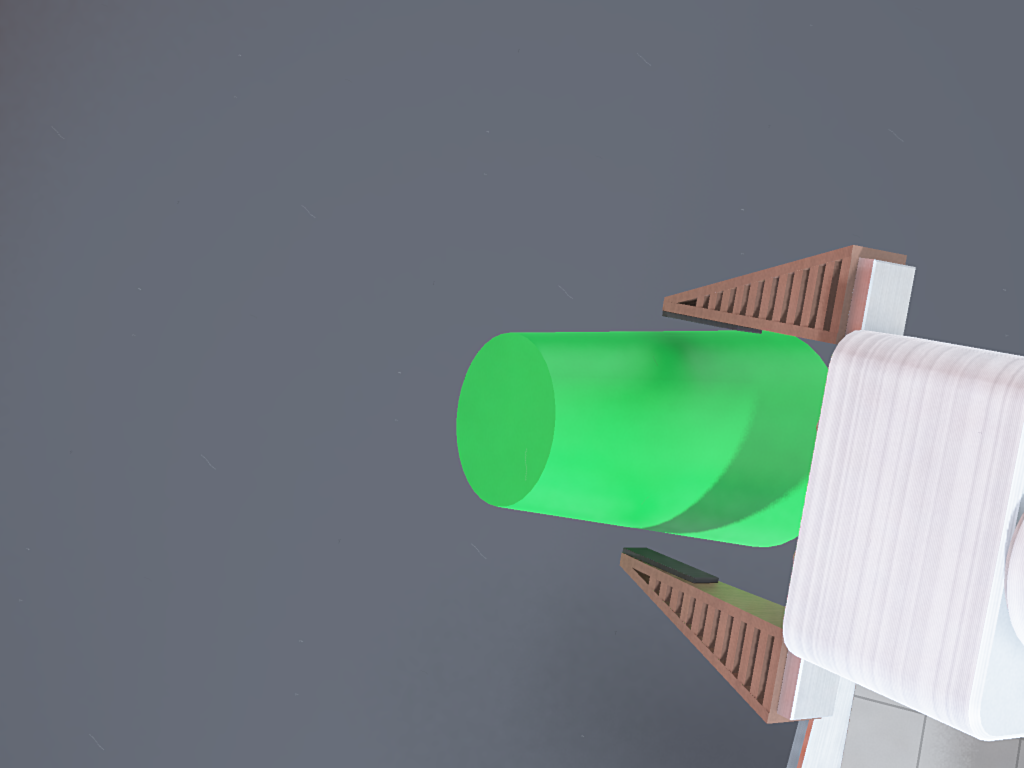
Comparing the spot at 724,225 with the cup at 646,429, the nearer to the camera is the cup at 646,429.
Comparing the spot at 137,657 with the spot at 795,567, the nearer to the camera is the spot at 795,567.
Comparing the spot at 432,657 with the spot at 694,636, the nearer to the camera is the spot at 694,636.
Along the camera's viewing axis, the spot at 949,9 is 158 centimetres out.
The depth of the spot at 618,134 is 153 centimetres.
